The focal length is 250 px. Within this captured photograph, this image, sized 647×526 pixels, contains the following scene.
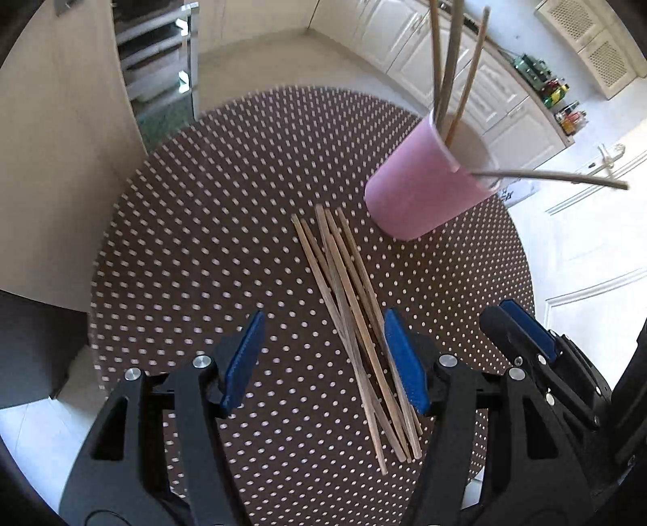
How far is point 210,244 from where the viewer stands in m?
0.184

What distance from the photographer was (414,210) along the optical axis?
0.634 ft

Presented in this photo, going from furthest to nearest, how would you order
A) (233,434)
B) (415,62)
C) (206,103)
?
(415,62), (206,103), (233,434)

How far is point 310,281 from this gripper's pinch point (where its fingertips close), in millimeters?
74

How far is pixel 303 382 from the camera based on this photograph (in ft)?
0.572

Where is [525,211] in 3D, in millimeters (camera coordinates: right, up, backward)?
(677, 127, -634)

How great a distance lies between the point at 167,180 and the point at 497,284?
1.340ft

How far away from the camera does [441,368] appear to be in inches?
2.81

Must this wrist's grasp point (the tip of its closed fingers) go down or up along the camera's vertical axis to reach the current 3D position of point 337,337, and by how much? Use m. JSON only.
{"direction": "down", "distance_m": 0.039}

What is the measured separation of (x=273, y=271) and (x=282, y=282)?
1.1 cm

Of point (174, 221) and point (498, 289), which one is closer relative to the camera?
point (174, 221)

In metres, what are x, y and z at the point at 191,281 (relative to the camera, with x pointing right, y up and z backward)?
(-0.103, -0.026, -0.171)

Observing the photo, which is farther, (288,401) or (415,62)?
(415,62)

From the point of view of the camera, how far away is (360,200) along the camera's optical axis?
0.242 metres

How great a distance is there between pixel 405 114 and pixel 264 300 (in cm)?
31.5

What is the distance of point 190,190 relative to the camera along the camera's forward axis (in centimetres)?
18.9

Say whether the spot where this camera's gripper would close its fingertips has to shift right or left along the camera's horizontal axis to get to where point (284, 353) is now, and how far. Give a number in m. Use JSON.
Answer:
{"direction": "left", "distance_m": 0.031}

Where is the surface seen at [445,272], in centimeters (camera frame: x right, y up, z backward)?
(13.3, -2.6, -25.3)

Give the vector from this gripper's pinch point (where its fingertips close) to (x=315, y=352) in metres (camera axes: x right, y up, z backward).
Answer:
(-0.007, -0.048, -0.055)

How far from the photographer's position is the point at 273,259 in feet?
0.651

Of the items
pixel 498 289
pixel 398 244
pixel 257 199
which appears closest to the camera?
pixel 257 199

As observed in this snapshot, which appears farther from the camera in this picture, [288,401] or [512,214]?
[512,214]

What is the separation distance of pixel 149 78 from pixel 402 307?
32.22 inches

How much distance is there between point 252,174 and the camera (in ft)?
0.697

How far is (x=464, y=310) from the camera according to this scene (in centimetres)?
24.9

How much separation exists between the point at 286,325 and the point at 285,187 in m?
0.121

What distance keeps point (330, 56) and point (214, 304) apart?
1886 millimetres
